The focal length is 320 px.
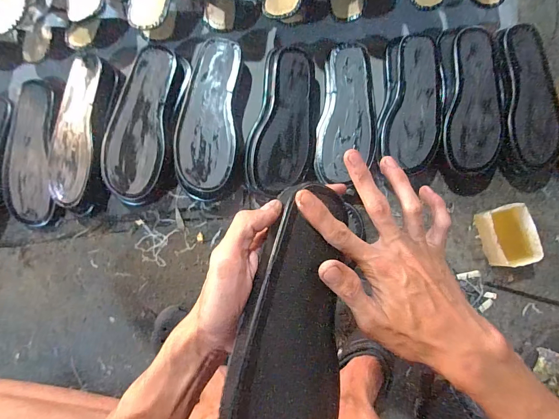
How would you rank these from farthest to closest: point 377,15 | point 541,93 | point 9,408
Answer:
point 377,15, point 541,93, point 9,408

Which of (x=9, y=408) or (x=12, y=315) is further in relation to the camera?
(x=12, y=315)

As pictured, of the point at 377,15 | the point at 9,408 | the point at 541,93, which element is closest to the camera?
the point at 9,408

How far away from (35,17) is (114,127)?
264 mm

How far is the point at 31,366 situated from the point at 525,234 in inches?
33.92

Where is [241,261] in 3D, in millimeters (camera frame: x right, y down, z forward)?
(-27, 39, 246)

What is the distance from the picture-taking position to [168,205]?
0.576 meters

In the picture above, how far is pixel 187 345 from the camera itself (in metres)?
0.258

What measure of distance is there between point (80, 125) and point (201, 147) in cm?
20.2

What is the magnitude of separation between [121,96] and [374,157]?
0.426 m

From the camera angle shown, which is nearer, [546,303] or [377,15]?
[546,303]

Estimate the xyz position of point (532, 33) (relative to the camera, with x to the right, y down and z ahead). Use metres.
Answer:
(0.432, -0.301, 0.502)

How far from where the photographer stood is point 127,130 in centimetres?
54.3

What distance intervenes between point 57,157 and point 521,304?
820mm

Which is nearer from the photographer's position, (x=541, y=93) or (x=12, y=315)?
(x=541, y=93)

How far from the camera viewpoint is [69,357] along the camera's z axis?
587 mm

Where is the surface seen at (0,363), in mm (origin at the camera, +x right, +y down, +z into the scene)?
(-467, 260, 603)

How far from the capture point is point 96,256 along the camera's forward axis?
0.601m

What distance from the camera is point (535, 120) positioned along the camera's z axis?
492mm

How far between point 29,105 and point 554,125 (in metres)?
0.920

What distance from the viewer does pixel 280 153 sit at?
0.529 m

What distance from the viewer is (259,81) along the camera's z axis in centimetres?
55.8

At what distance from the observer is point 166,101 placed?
0.547 meters
